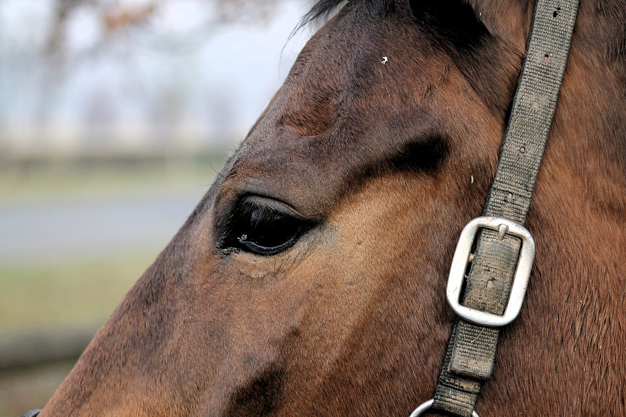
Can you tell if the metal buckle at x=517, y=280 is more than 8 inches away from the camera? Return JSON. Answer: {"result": true}
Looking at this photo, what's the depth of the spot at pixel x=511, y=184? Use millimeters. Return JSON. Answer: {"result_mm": 458}
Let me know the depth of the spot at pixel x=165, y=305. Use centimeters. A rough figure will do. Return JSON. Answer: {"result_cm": 50}
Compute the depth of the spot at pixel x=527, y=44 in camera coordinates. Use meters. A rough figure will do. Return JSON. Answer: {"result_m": 0.47}
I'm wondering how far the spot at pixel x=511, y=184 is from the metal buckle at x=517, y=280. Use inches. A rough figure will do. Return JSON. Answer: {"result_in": 2}
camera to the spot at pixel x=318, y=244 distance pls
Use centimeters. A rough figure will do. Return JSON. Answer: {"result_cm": 47}
